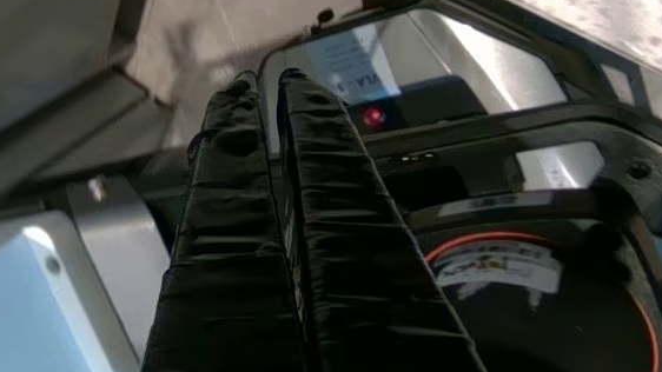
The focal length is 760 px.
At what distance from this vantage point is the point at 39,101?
1154mm

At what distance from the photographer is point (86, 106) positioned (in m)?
1.33

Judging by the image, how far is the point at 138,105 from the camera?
1428 mm

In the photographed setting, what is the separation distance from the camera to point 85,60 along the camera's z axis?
3.994 feet

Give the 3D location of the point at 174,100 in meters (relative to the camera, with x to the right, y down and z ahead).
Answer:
(-0.313, -0.166, 1.445)

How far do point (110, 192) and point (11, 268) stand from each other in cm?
7.9

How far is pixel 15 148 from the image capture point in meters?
1.17

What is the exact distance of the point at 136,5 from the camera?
1.33 metres

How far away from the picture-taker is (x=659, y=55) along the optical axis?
27.6 cm

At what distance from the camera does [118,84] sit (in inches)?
55.88

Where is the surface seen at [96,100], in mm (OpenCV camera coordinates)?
(-444, -158, 1356)

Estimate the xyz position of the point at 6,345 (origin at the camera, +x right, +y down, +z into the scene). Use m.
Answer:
(-0.184, 0.091, 0.409)

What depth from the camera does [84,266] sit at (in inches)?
16.51

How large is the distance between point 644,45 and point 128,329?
0.30m
